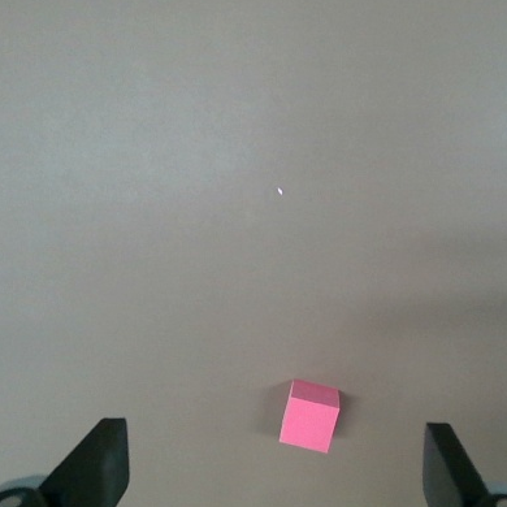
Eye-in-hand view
[INFO] the red cube physical width: 6.3 cm
